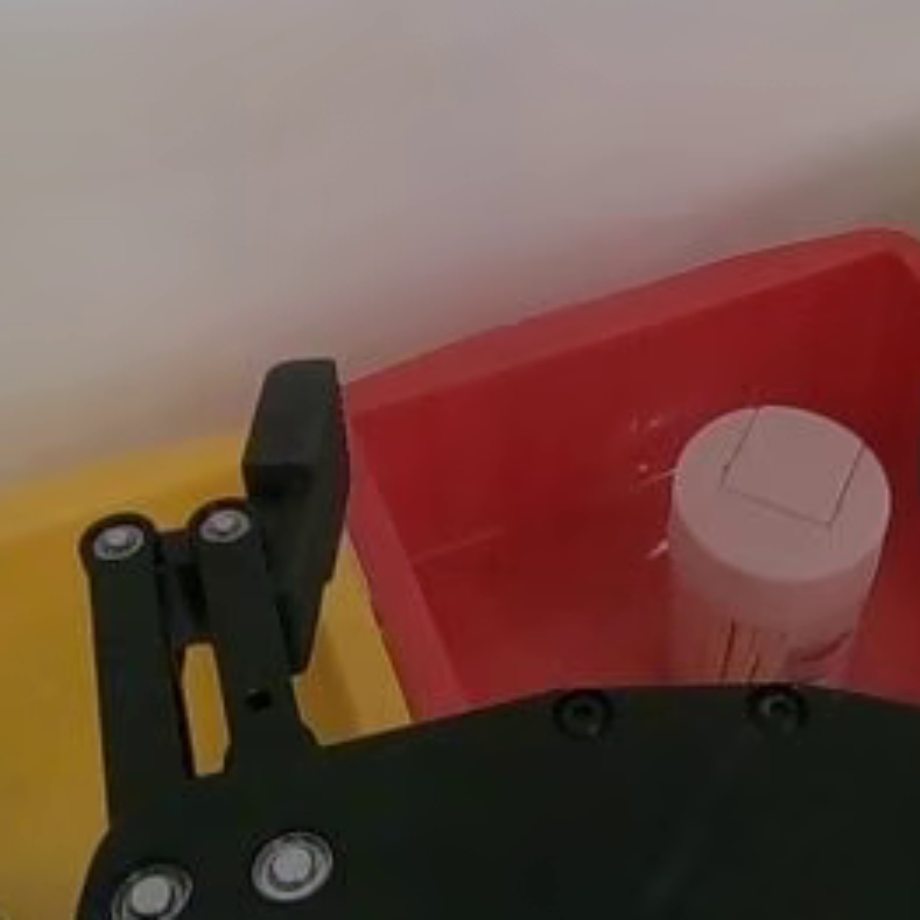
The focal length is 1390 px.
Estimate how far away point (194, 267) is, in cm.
37.2
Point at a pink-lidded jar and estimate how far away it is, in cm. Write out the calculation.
Position in the image: (781, 505)
Edge pixels: (669, 542), (879, 547)
Size in pixels = sqrt((879 - 669)^2 + (547 - 542)^2) = 210 px
Actual size: about 4.8 cm
Distance = focal length * actual size / size in pixels = 1390 * 4.8 / 210 = 31.8 cm
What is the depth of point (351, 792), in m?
0.11
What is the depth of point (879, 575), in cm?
40.4
